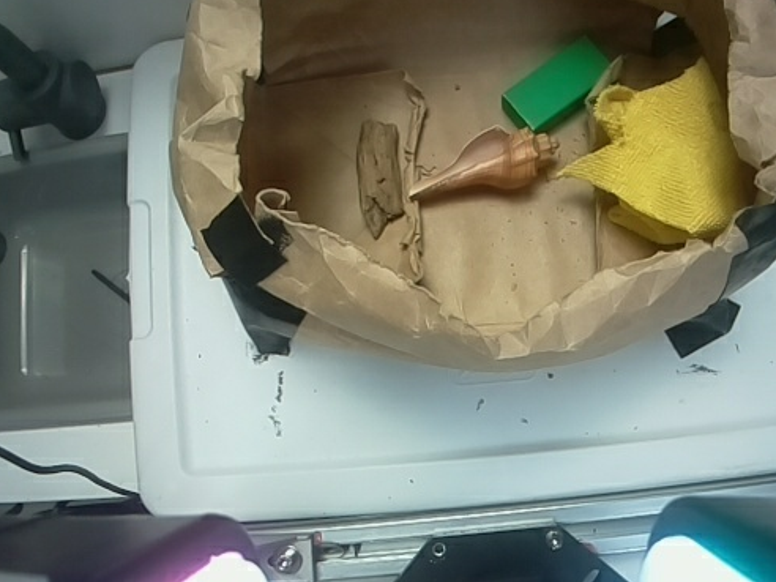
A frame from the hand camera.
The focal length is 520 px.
- how long is the thing, the green block @ <554, 89>
- Approx. 62 mm.
- The green block @ <554, 89>: how wide?
- Approx. 32 mm.
- Work out how far the green block @ <554, 89> is from the camera's viewpoint.
- Approx. 287 mm.
- At what distance from the camera does the yellow cloth @ <667, 163> appear?
- Approx. 247 mm.
